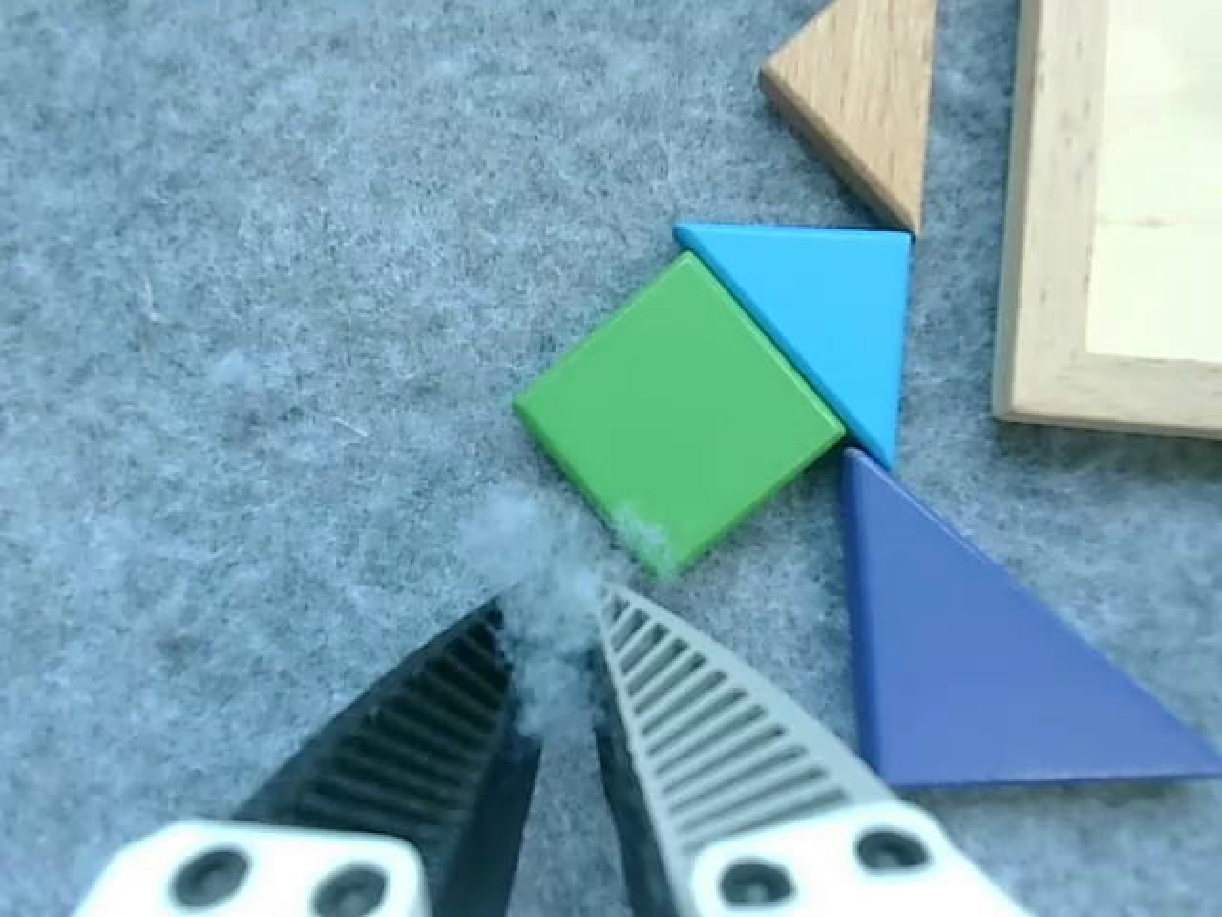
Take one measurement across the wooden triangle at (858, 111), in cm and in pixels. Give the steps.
Real span ≈ 2.1 cm
Opposite edges: (777, 106), (926, 116)
Span in the image = sqrt((926 - 777)^2 + (116 - 106)^2) = 149 px
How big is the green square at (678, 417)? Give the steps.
Real span ≈ 3.4 cm
Opposite edges: (588, 495), (769, 340)
Span in the image = sqrt((769 - 588)^2 + (495 - 340)^2) = 238 px
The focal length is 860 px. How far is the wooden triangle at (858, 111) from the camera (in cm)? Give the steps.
Distance = focal length * real span / span in the image = 860 * 2.1 / 149 = 12.1 cm
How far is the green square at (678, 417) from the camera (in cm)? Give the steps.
Distance = focal length * real span / span in the image = 860 * 3.4 / 238 = 12.3 cm
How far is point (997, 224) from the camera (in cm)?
12.8
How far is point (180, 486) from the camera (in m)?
0.136
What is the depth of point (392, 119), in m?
0.137
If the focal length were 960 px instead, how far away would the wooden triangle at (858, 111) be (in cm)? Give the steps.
Distance = focal length * real span / span in the image = 960 * 2.1 / 149 = 13.5 cm
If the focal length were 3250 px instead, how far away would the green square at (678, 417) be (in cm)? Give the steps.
Distance = focal length * real span / span in the image = 3250 * 3.4 / 238 = 46.4 cm
